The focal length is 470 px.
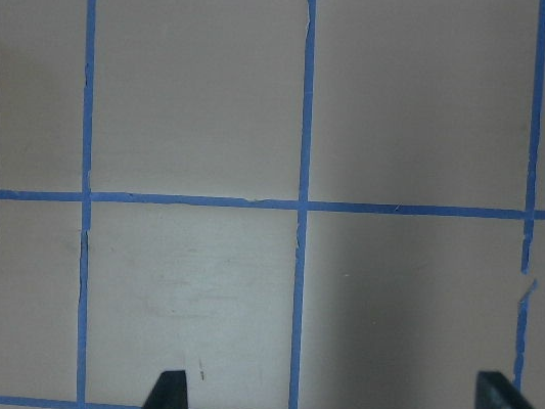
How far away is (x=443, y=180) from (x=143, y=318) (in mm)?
362

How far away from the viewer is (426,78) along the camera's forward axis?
49.8 centimetres

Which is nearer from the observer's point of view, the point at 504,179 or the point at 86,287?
the point at 504,179

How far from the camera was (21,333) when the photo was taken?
0.55 meters

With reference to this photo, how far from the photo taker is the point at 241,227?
1.710 ft

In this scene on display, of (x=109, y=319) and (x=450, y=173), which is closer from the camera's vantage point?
(x=450, y=173)

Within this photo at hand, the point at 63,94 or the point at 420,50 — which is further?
the point at 63,94

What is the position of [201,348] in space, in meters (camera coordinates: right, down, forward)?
(-0.078, 0.160, 0.529)

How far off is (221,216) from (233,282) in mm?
75

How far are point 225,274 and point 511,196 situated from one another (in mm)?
319

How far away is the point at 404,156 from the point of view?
50.3 cm

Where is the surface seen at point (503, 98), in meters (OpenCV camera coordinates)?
(0.243, -0.111, 0.492)

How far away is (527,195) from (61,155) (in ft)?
1.66

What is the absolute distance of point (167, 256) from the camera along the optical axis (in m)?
0.53

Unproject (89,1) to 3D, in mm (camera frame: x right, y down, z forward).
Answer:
(-200, -222, 529)

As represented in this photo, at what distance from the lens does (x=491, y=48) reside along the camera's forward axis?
491 millimetres

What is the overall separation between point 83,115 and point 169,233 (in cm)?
16.2

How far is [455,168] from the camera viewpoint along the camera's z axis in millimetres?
498

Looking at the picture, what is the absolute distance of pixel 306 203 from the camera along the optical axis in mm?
514

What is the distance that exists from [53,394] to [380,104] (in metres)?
0.49

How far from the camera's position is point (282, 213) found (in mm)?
517
